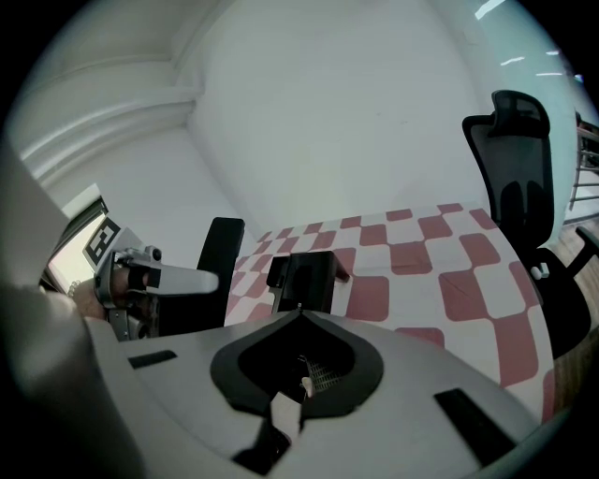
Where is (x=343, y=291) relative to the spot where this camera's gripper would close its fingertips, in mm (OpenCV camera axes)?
(84, 41, 134)

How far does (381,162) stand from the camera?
720mm

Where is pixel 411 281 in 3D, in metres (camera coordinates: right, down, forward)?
(0.179, 0.068, 0.191)

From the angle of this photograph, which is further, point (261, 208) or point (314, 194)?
point (261, 208)

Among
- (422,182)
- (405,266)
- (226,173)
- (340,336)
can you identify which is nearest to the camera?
(340,336)

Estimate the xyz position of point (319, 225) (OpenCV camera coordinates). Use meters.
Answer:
(0.065, -0.048, 0.492)

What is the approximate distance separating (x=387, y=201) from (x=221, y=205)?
1.537 m

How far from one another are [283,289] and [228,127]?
1.358 m

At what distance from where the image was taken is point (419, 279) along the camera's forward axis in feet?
0.607

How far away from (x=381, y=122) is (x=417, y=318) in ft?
3.018

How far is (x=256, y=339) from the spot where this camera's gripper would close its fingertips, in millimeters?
50

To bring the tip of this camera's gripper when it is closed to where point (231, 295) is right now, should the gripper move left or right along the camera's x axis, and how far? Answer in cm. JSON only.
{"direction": "left", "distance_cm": 20.1}

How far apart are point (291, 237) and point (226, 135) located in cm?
116.6

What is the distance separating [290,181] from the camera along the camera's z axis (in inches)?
41.20

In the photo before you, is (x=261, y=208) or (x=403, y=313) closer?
(x=403, y=313)

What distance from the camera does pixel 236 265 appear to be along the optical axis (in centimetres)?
54.4

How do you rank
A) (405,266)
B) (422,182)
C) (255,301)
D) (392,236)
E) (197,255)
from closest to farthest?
(405,266) < (392,236) < (255,301) < (422,182) < (197,255)

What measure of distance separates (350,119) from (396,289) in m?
0.897

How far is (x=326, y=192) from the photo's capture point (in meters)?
0.988

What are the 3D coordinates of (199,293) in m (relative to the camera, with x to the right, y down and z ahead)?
(-0.100, 0.053, 0.117)

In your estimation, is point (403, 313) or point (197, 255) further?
point (197, 255)

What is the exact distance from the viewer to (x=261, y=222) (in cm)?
147.1

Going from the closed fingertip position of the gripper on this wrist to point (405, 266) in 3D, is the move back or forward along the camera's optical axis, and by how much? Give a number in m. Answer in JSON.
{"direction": "forward", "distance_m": 0.111}

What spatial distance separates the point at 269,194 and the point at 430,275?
4.019 feet

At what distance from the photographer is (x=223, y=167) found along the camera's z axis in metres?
1.207

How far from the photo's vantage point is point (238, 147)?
1.010m

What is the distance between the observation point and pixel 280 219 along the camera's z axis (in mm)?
1334
